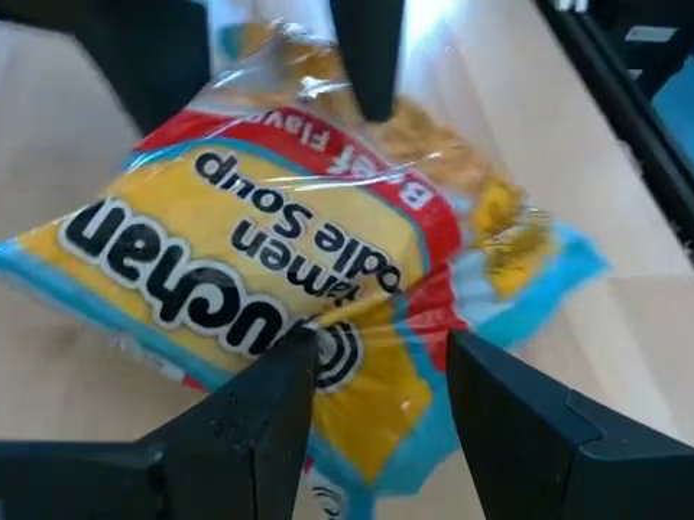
How far is the spot at (551, 175) from the spot at (441, 142) in centimeters?
Answer: 11.1 cm.
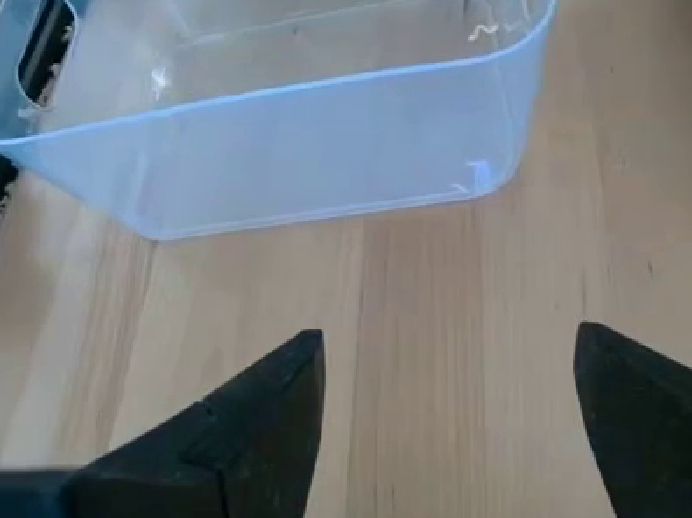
How far is the spot at (668, 90) from the spot at (328, 95) in centimeters?
Answer: 15.0 cm.
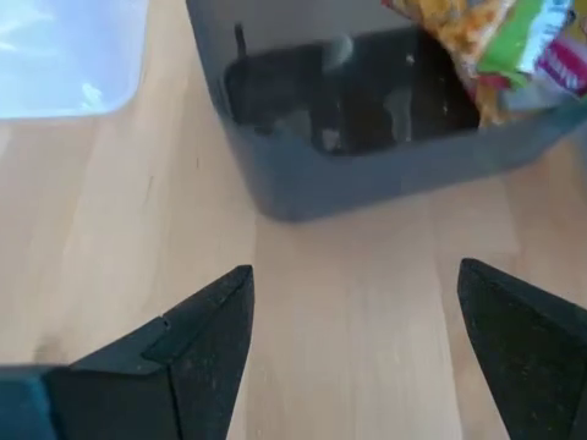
How far is the spot at (446, 180) from the spot at (396, 155) in centimeters?
Answer: 5.8 cm.
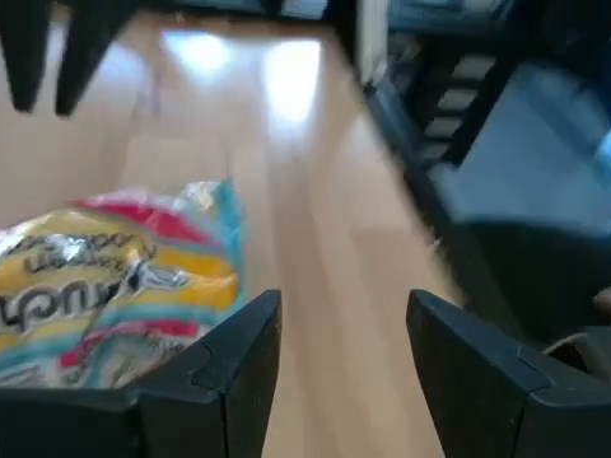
How far is the spot at (489, 434) from the spot at (284, 396) in centimeters?
Answer: 13.0 cm.
